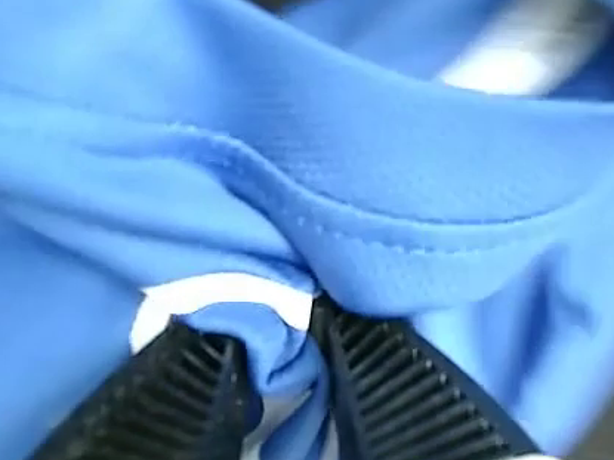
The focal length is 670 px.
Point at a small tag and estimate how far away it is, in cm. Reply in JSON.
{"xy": [524, 62], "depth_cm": 11.8}
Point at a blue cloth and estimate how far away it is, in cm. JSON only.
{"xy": [114, 132], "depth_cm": 10.6}
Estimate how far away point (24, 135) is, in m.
0.104
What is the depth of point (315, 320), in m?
0.118
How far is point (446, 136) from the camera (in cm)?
10.7
